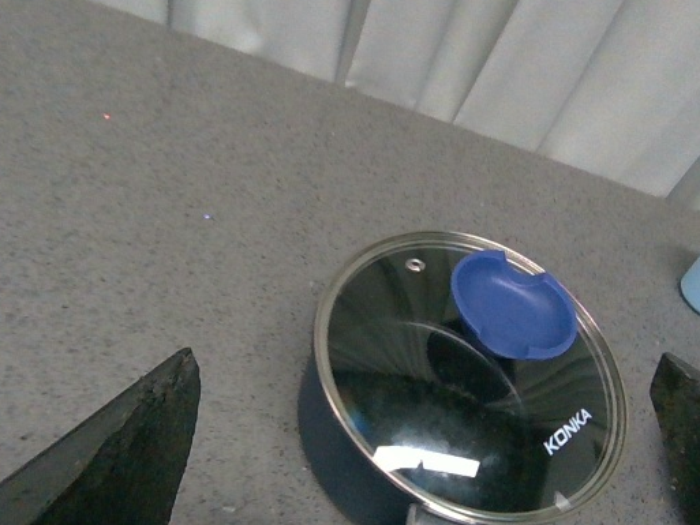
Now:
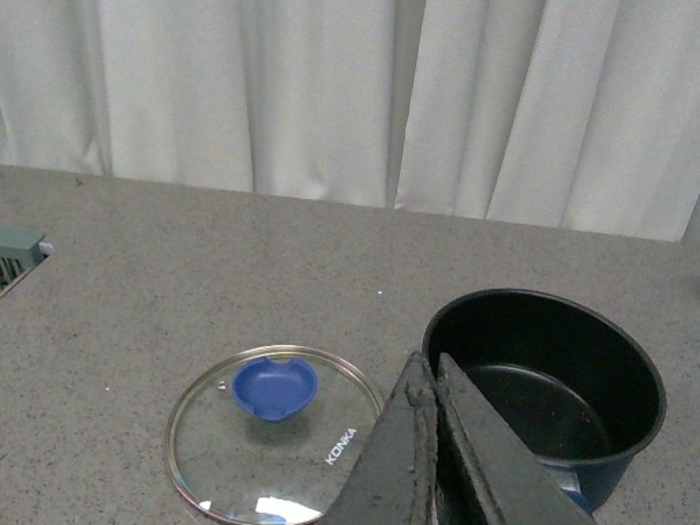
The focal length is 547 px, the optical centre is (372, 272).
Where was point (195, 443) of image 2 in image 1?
out of view
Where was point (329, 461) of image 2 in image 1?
hidden
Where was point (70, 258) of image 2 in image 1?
out of view
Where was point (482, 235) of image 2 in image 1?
[443, 143]
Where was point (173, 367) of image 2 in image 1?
out of view
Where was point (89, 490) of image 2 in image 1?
out of view
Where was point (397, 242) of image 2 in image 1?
[337, 131]
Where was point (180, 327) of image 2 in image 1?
[10, 198]
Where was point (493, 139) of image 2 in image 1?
[484, 23]
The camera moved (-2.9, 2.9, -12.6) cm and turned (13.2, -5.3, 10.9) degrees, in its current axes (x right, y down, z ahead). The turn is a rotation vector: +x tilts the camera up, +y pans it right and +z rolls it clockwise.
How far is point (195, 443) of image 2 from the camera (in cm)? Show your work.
Same point in image 1: out of view, so can't triangulate
Depth ≈ 40.6 cm
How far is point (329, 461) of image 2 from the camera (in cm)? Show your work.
Same point in image 1: hidden, so can't triangulate
Depth ≈ 39.8 cm
